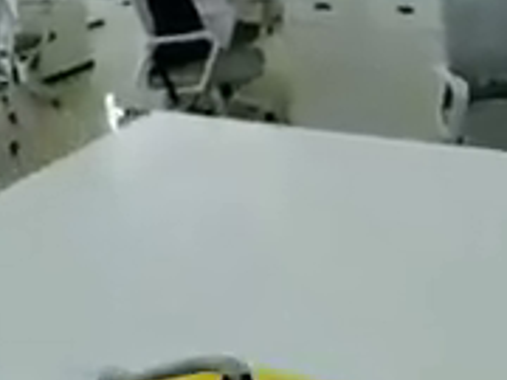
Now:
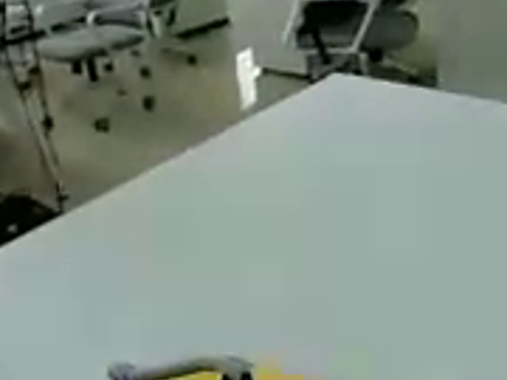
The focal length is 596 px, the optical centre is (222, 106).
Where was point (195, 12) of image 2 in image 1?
[59, 57]
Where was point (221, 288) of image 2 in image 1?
[27, 291]
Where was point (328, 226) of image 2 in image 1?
[121, 240]
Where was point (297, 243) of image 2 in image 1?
[93, 254]
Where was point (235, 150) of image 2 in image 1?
[55, 181]
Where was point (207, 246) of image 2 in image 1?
[20, 259]
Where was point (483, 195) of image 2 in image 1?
[261, 209]
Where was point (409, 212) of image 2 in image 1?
[193, 225]
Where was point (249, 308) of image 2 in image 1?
[47, 305]
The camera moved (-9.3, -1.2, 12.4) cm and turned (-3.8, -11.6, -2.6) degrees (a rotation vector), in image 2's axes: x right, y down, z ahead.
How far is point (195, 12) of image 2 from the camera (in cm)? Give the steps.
In image 1: (59, 57)
Lens distortion: small
With the camera's turn undone = (59, 57) rotated by (3.8, 11.6, 2.6) degrees = (186, 15)
Shift in x = 186 - 195 = -9 px, too small to triangulate
Depth ≈ 418.9 cm
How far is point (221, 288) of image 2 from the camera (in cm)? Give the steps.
In image 1: (27, 291)
Lens distortion: too large to triangulate
Depth ≈ 52.7 cm
